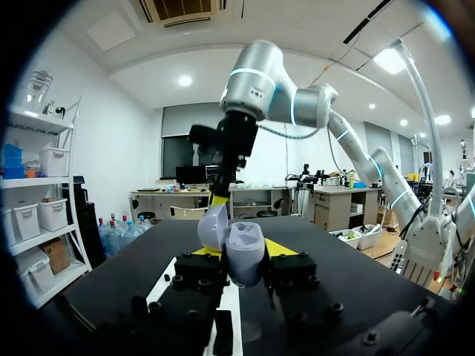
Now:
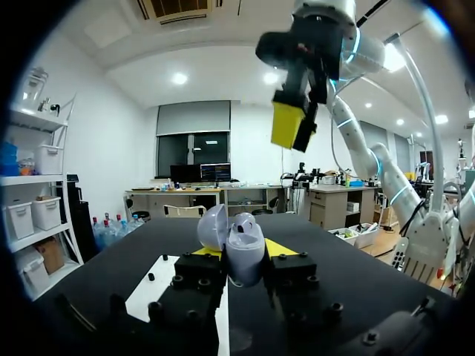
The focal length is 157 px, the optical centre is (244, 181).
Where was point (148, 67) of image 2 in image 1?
[153, 70]
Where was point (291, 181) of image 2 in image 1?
[295, 182]
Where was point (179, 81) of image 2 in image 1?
[183, 84]
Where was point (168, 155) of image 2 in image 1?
[174, 156]
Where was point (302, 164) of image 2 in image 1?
[306, 165]
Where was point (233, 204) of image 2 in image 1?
[238, 205]
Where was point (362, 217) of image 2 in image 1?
[366, 218]
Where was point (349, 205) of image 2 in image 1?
[353, 206]
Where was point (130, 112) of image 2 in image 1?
[135, 114]
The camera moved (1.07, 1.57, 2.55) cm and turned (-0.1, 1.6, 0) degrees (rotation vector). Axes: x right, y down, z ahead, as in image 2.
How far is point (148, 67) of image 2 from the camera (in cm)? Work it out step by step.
Match in image 1: (153, 70)
Lens distortion: too large to triangulate
Depth by eye ≈ 139.8 cm
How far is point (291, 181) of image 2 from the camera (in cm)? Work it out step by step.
Match in image 1: (295, 182)
Lens distortion: small
With the camera's turn undone = (295, 182) rotated by (0.1, -1.6, 0) degrees = (290, 182)
Shift in x = 290 - 291 = -1 px, too small to triangulate
Depth by eye ≈ 256.7 cm
